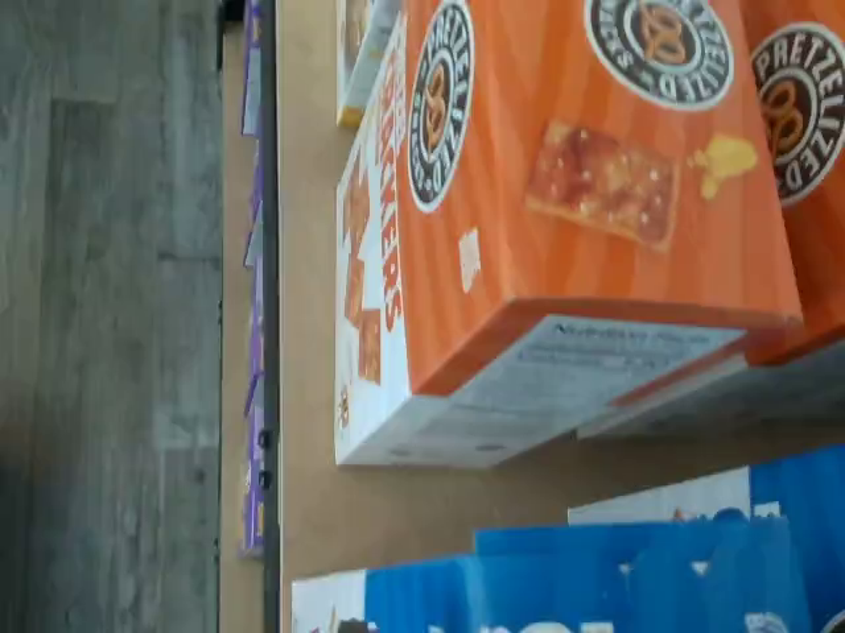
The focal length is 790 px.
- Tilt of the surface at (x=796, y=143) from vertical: 4°
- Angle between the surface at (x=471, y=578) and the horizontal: 82°
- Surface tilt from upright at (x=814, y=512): 5°
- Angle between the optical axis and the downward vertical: 25°
